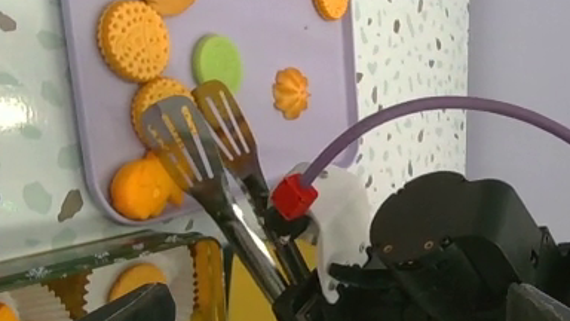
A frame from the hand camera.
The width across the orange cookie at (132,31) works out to 1.7 inches.
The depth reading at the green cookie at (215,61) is 16.2 inches.
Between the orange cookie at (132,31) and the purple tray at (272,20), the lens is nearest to the orange cookie.
